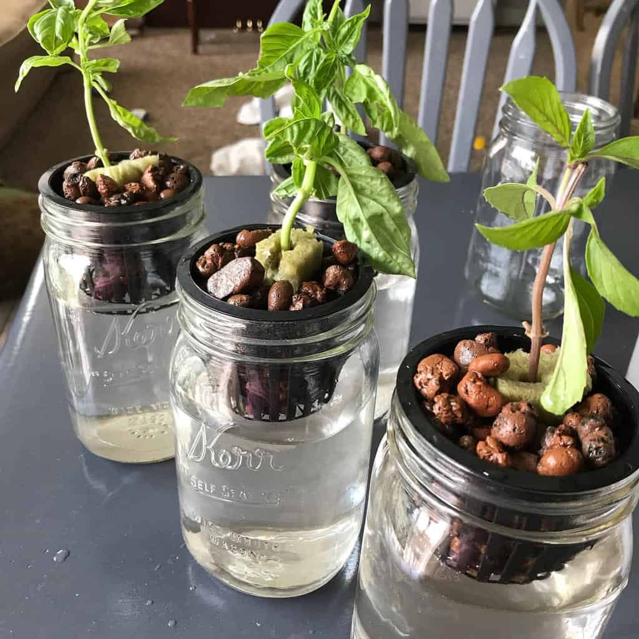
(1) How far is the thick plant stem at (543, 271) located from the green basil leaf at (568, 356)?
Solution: 0.046 m
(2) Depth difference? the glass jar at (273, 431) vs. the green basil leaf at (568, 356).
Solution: 0.106 m
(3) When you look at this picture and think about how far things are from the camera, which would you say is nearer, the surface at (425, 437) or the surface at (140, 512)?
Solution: the surface at (425, 437)
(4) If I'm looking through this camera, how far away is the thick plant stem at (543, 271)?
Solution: 0.448 m
